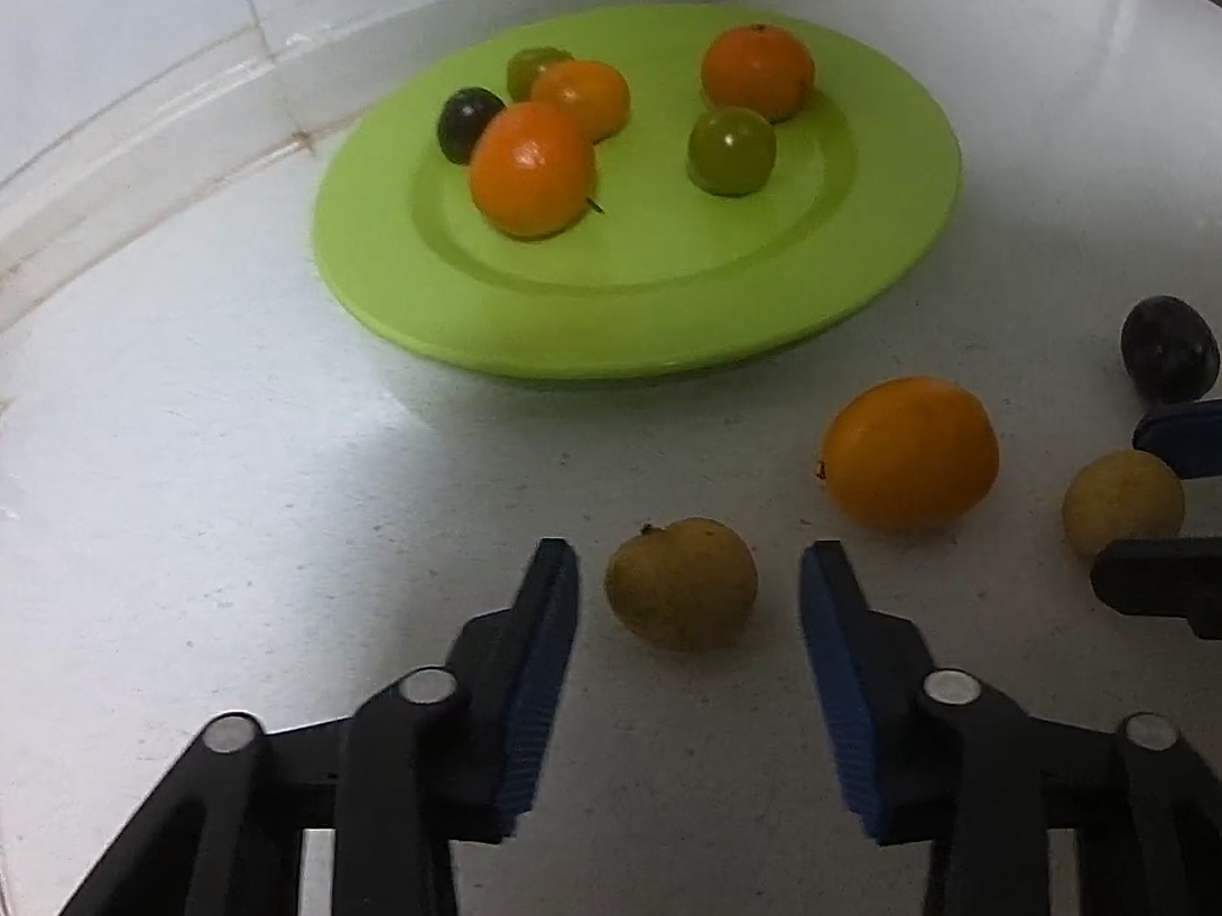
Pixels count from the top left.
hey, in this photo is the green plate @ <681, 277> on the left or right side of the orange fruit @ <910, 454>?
Left
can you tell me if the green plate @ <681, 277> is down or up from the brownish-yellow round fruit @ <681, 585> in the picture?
Up
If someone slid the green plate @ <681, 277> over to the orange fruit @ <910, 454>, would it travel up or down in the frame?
Down
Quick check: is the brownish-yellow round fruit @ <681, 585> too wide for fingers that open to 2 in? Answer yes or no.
No
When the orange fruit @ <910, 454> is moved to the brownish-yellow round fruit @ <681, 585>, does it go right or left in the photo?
Left
